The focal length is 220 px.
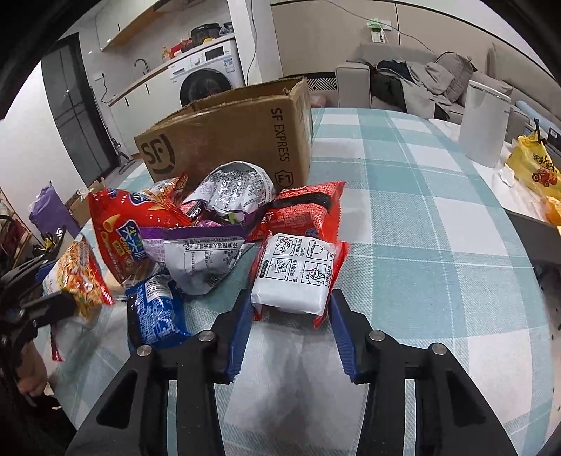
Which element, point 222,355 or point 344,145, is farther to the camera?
point 344,145

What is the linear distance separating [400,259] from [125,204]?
0.21 meters

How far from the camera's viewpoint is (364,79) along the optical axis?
0.84 meters

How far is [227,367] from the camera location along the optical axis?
66mm

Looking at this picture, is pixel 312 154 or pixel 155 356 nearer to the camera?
pixel 155 356

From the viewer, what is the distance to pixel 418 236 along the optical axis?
15.5 centimetres

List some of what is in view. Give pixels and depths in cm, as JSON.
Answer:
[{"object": "cardboard box", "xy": [224, 140], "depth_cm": 17.1}, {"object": "white noodle pack", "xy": [298, 273], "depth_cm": 11.8}]

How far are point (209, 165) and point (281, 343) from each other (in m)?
0.18

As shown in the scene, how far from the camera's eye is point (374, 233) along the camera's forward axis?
163 millimetres

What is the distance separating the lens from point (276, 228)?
0.499ft

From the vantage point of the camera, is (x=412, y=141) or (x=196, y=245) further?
(x=412, y=141)

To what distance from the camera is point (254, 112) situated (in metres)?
0.15

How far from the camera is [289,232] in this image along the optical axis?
0.15 meters

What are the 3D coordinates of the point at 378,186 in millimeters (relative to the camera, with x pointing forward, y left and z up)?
(203, -90, 58)

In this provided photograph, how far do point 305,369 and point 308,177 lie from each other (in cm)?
18.2

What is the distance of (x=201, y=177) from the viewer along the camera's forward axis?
0.688 ft

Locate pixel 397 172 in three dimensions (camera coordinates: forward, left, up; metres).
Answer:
(0.217, -0.123, 0.081)

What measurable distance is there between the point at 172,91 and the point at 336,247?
1.90 metres
